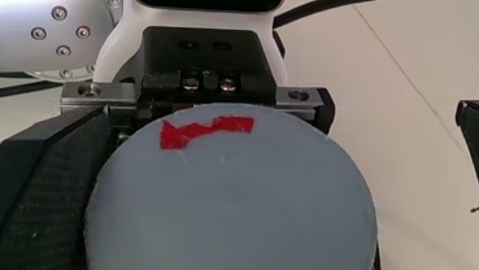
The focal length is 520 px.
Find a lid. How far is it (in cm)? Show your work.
Position in the image: (230, 212)
Opposite edges: (86, 245), (377, 245)
Size in the image = 377 − 86 = 291 px
Physical size ≈ 4.4 cm
Depth = focal length × physical size ÷ size in the image = 520 × 4.4 ÷ 291 = 7.9 cm
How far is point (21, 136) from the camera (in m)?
0.076
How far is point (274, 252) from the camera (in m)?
0.074
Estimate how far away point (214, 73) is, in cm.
13.5
